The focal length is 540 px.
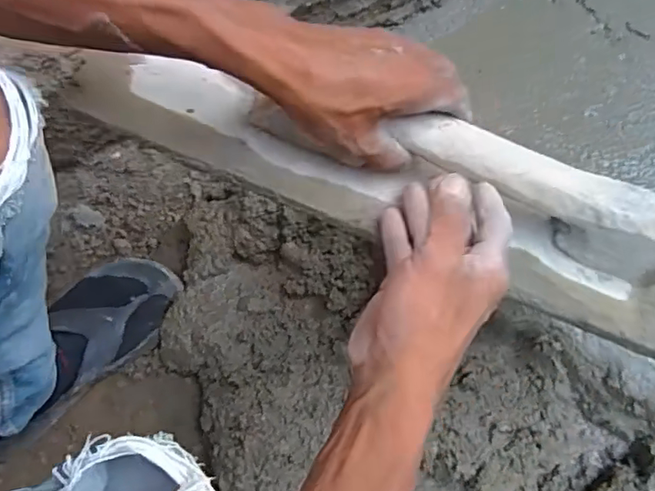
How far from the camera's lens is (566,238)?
0.393 m

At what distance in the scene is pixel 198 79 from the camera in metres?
0.406

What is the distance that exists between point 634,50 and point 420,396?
26.11 inches

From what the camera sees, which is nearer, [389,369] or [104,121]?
[389,369]

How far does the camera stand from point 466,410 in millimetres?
574

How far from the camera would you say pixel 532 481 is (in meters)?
0.538

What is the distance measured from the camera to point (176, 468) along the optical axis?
264 mm

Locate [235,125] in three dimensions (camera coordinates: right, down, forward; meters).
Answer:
(-0.067, -0.088, 0.396)

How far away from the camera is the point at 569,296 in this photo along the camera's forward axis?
38.1 centimetres

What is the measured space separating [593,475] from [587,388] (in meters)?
0.092

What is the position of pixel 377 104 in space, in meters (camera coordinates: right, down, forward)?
(0.030, -0.085, 0.320)

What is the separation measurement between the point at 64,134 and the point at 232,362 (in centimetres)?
29.7

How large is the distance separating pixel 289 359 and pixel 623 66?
1.892 feet

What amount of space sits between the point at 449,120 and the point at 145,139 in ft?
0.679

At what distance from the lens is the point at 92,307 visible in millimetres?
608

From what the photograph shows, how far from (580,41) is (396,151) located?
0.504 m

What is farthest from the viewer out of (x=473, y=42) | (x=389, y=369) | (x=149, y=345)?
(x=473, y=42)

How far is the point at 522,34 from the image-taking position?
704mm

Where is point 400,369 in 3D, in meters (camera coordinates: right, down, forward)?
(0.036, 0.061, 0.261)

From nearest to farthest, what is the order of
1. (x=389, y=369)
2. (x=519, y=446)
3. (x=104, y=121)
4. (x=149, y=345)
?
(x=389, y=369) < (x=104, y=121) < (x=519, y=446) < (x=149, y=345)

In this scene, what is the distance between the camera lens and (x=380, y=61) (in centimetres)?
31.6

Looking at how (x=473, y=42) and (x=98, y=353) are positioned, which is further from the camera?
(x=473, y=42)

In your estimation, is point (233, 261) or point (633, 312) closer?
point (633, 312)
